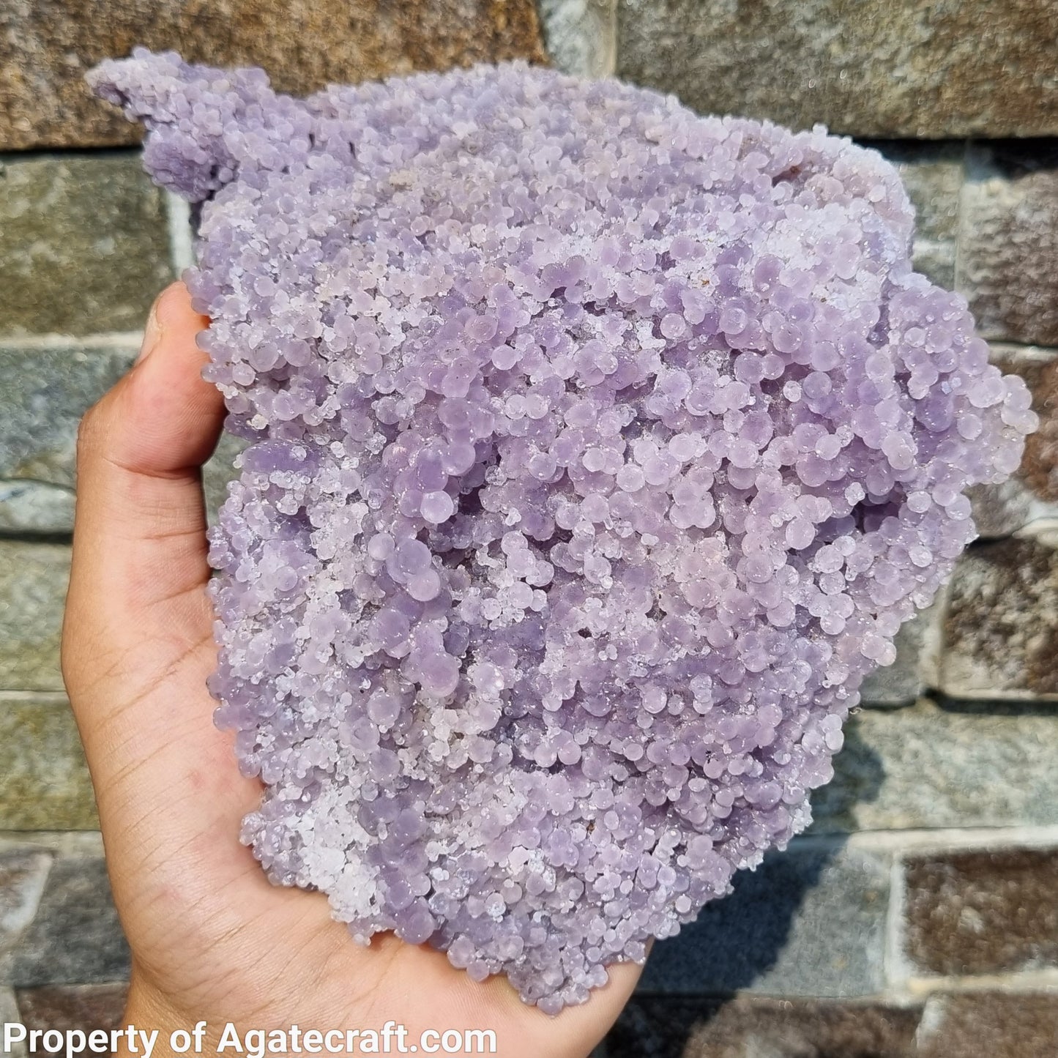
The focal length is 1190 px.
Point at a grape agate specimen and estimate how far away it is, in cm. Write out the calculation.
Pixel: (558, 487)
Edge pixels: (513, 64), (602, 983)
Size in pixels = sqrt((602 - 513)^2 + (983 - 64)^2) = 923 px
Real size ≈ 16.5 cm
Depth = focal length * real size / size in pixels = 1190 * 16.5 / 923 = 21.3 cm
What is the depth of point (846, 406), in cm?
20.3
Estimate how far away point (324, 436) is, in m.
0.22
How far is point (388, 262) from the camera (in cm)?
21.4
